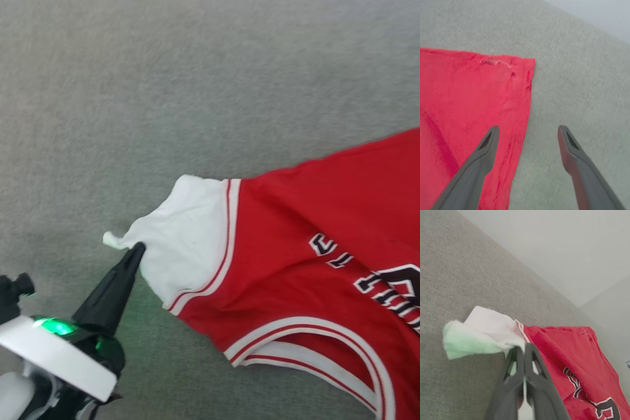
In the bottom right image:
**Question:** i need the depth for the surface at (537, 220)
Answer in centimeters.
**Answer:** 54.6 cm.

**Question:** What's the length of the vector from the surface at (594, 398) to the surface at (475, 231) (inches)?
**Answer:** 11.7 in.

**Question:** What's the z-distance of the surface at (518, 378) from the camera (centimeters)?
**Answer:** 8.0 cm.

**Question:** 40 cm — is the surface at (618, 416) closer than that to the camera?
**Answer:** Yes.

